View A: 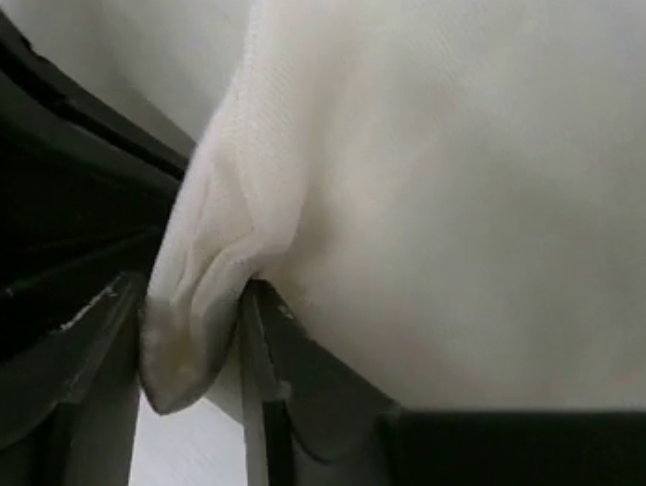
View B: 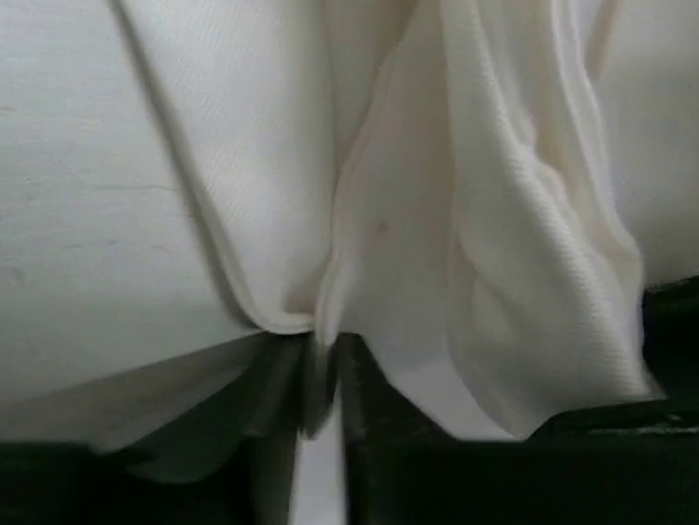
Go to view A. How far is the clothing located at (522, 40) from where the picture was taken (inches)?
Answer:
5.7 inches.
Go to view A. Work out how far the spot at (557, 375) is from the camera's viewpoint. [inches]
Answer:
6.4 inches.
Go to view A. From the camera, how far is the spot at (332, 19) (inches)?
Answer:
I'd say 6.0 inches.
